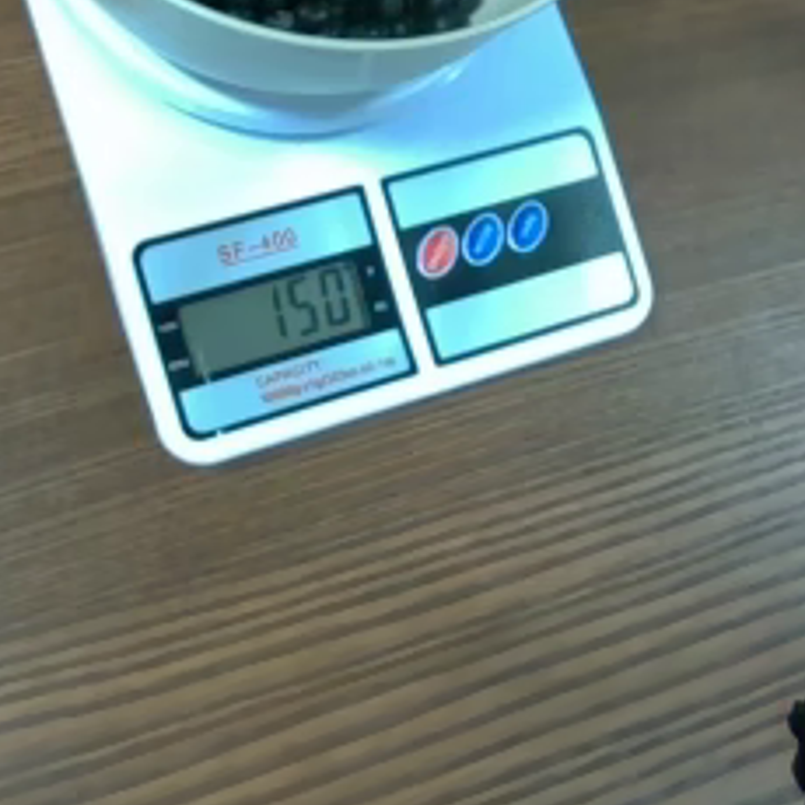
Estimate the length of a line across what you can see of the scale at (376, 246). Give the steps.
Real span ≈ 14.9 cm
Opposite edges: (90, 191), (572, 47)
Span in pixels = sqrt((572 - 90)^2 + (191 - 47)^2) = 503 px
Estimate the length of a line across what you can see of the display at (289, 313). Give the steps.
Real span ≈ 5.2 cm
Opposite edges: (186, 346), (363, 290)
Span in pixels = sqrt((363 - 186)^2 + (346 - 290)^2) = 186 px
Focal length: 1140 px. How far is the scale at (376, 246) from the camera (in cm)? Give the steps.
Distance = focal length * real span / span in pixels = 1140 * 14.9 / 503 = 33.8 cm
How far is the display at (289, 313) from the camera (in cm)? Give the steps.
Distance = focal length * real span / span in pixels = 1140 * 5.2 / 186 = 31.9 cm
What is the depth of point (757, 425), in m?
0.353
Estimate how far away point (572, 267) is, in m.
0.331
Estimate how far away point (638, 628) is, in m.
0.333
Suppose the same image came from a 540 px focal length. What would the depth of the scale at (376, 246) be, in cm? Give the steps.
Distance = focal length * real span / span in pixels = 540 * 14.9 / 503 = 16.0 cm
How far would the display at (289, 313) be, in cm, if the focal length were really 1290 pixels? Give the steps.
Distance = focal length * real span / span in pixels = 1290 * 5.2 / 186 = 36.1 cm
